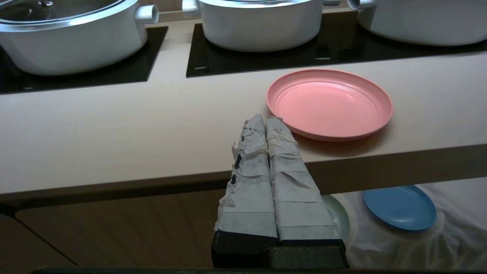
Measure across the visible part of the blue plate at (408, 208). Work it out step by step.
True size ≈ 18.3 cm
Endpoints: (371, 212), (434, 206)
Size in the image = √((434 − 371)² + (212 − 206)²) = 63 px
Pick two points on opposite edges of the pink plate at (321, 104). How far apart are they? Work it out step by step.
True size ≈ 19.1 cm
Endpoints: (266, 100), (392, 110)
Size in the image = √((392 − 266)² + (110 − 100)²) = 126 px
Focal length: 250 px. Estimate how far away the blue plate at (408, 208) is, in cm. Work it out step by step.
Depth = focal length × true size / size in the image = 250 × 18.3 / 63 = 72.6 cm
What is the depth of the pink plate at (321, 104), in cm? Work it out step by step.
Depth = focal length × true size / size in the image = 250 × 19.1 / 126 = 37.9 cm
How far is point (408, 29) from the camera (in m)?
0.561
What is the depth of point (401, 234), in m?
0.672
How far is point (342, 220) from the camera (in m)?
0.698
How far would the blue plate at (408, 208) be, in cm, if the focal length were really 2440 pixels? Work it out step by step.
Depth = focal length × true size / size in the image = 2440 × 18.3 / 63 = 708.8 cm
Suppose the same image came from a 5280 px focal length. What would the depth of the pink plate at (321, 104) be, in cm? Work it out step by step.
Depth = focal length × true size / size in the image = 5280 × 19.1 / 126 = 800.4 cm
